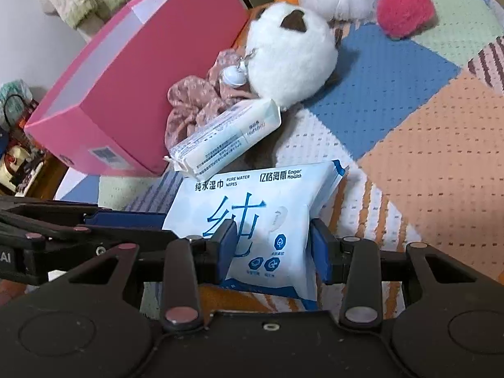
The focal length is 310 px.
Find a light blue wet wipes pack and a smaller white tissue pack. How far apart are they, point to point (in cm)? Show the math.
Light blue wet wipes pack: at (258, 218), depth ≈ 15.0 cm
Smaller white tissue pack: at (226, 136), depth ≈ 20.3 cm
Offset across the image ≈ 5.0 cm
Depth offset = 20.3 - 15.0 = 5.3 cm
Straight-line distance = sqrt(offset across the image^2 + depth offset^2) = sqrt(5.0^2 + 5.3^2) = 7.3 cm
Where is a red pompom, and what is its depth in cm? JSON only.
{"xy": [404, 11], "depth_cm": 22.8}
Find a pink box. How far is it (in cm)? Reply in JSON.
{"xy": [144, 78], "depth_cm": 26.4}
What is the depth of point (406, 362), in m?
0.041
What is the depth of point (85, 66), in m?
0.388
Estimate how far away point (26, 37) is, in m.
1.066
